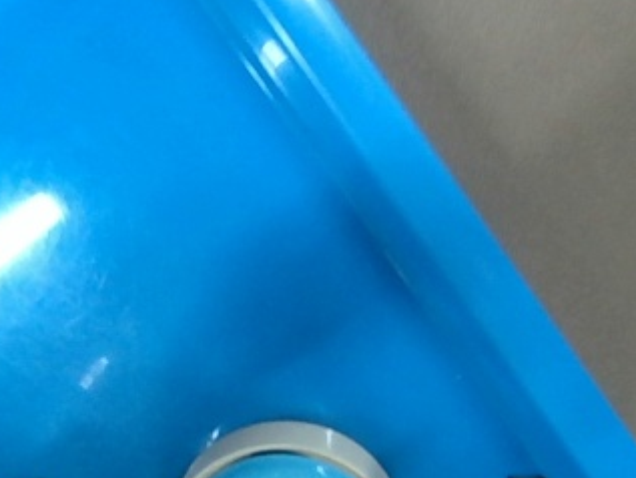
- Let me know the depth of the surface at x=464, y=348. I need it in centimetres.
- From the lens, the surface at x=464, y=348 is about 20.2 cm away.
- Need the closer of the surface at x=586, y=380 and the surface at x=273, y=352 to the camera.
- Comparing how far the surface at x=586, y=380 and the surface at x=273, y=352 are from the camera, the nearer is the surface at x=586, y=380.
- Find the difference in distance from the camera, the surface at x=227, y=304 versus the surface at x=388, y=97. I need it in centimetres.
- The surface at x=227, y=304 is farther from the camera than the surface at x=388, y=97 by 4.3 cm.
